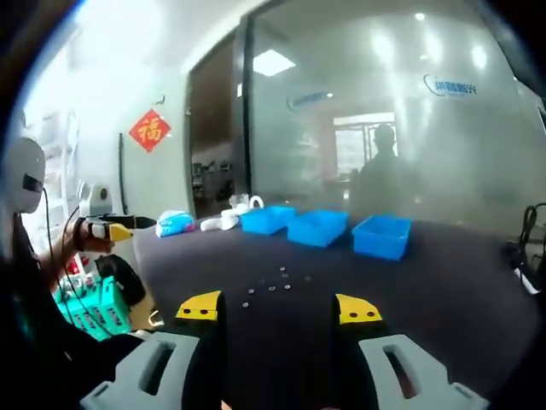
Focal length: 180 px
- Estimate depth: the surface at (231, 319). Answer in mm. Number only.
= 199
- Is the surface at (191, 151) more remote from the camera than the surface at (348, 70)?
= Yes
- Which is further into the scene, the surface at (200, 285) or the surface at (152, 190)?
= surface at (152, 190)
- Tell me how far into the scene the surface at (322, 227) sits, measured from the camera. Answer in mm. Number only.
= 406
- how far is it the surface at (348, 70) to the surface at (191, 151)
Answer in mm. Number only.
= 1615
- need distance the surface at (152, 190) to the surface at (200, 285)
Answer in mm. Number only.
= 1617
